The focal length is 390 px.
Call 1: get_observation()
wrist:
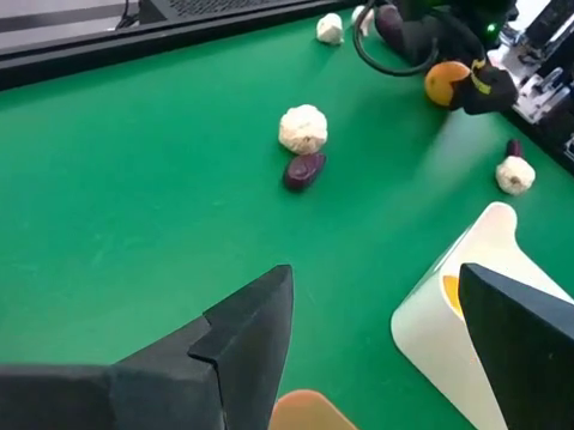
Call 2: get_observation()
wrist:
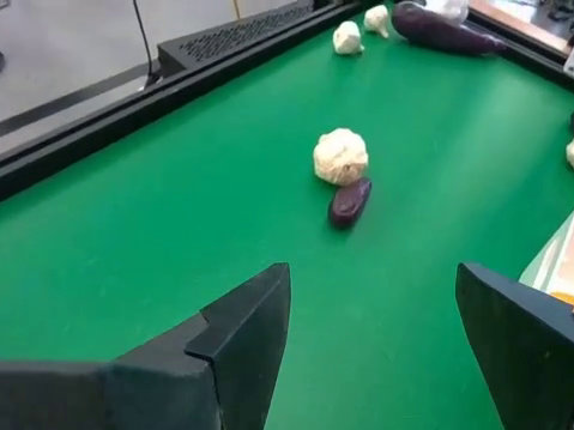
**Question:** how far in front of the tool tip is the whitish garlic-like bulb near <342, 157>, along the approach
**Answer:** 21.2 centimeters

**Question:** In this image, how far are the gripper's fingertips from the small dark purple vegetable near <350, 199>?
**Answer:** 19.6 centimeters

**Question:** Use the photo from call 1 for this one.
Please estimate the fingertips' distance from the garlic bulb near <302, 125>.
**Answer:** 26.5 centimeters

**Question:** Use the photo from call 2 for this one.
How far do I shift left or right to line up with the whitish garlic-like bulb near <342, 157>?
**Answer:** 0.8 centimeters to the left

